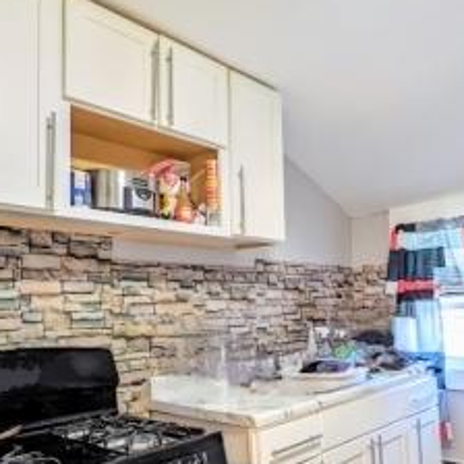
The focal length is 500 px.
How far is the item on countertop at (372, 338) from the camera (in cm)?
335.9
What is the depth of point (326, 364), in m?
2.518
